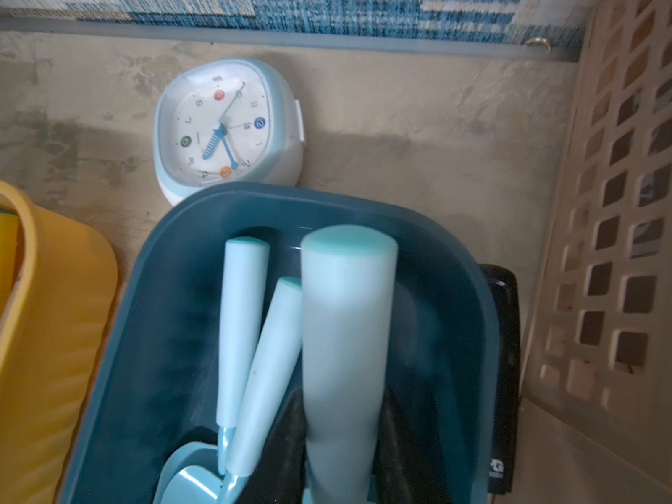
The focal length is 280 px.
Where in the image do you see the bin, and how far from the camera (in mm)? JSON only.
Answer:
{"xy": [333, 201], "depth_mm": 128}

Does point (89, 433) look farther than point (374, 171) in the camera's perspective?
No

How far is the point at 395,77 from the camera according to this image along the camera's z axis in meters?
0.21

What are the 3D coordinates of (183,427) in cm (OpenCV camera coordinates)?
(-9.4, 10.1, 17.7)

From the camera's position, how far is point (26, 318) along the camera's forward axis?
146mm

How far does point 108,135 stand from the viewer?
23.7cm

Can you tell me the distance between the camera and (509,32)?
22.0 centimetres

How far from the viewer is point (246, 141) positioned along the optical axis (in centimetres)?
18.5

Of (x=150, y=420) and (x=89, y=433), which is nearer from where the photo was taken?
(x=89, y=433)

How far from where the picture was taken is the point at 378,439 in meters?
0.08

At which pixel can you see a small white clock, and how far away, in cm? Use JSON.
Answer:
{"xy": [225, 131], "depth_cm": 18.7}

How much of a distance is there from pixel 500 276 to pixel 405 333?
0.205ft

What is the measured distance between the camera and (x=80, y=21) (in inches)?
11.31

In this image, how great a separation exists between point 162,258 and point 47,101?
238mm

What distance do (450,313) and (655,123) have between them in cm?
11.5

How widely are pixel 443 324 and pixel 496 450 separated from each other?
0.06 metres

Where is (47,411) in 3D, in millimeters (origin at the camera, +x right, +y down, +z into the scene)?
(-168, 87, 167)

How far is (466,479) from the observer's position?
108mm

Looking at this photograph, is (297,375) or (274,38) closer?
(297,375)

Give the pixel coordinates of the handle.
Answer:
(346, 327)
